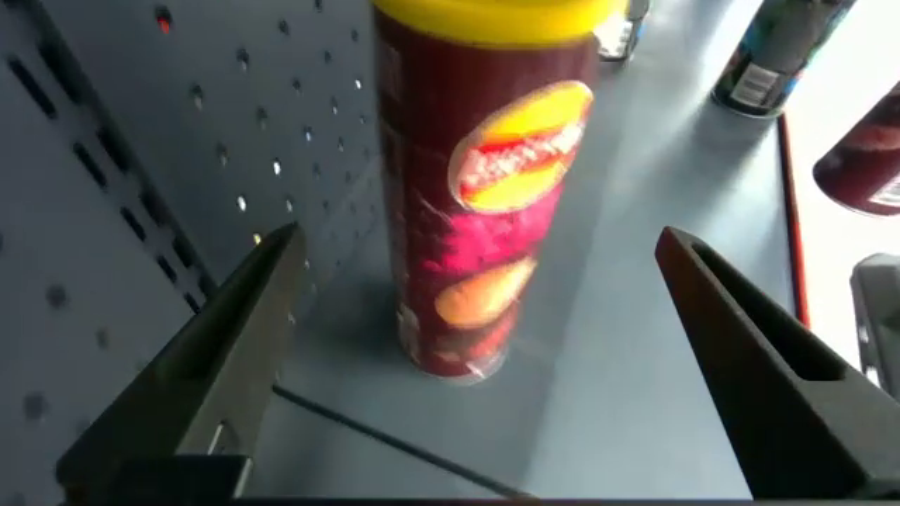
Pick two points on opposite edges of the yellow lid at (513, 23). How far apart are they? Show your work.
Actual size: about 4.5 cm
Edge pixels: (402, 23), (599, 23)
Size in the image = 599 - 402 = 197 px
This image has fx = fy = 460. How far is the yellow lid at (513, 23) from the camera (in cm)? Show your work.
Depth = focal length * actual size / size in the image = 460 * 4.5 / 197 = 10.5 cm
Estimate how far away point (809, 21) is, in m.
0.36
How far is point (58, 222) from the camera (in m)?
0.13
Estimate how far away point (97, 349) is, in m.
0.15
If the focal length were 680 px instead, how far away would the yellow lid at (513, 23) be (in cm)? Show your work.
Depth = focal length * actual size / size in the image = 680 * 4.5 / 197 = 15.5 cm
